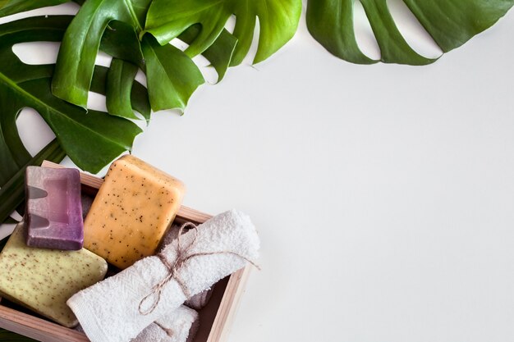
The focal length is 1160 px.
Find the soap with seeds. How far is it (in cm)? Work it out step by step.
Position in the image: (131, 212)
Edges: (103, 257), (157, 169)
Apparent size = √((157 - 103)² + (257 - 169)²) = 103 px
Physical size ≈ 8.3 cm
Distance from the camera = focal length × physical size / apparent size = 1160 × 8.3 / 103 = 93.5 cm
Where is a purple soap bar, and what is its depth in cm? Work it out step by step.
Position in the image: (53, 208)
Edges: (48, 167), (59, 248)
Apparent size = √((59 - 48)² + (248 - 167)²) = 82 px
Physical size ≈ 6.5 cm
Distance from the camera = focal length × physical size / apparent size = 1160 × 6.5 / 82 = 92.0 cm
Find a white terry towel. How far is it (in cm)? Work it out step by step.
Position in the image: (198, 297)
Edges: (168, 230), (202, 307)
Apparent size = √((202 - 168)² + (307 - 230)²) = 84 px
Physical size ≈ 6.9 cm
Distance from the camera = focal length × physical size / apparent size = 1160 × 6.9 / 84 = 95.3 cm
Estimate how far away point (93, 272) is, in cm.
92.1
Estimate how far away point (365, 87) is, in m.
1.09
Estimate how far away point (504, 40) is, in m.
1.10
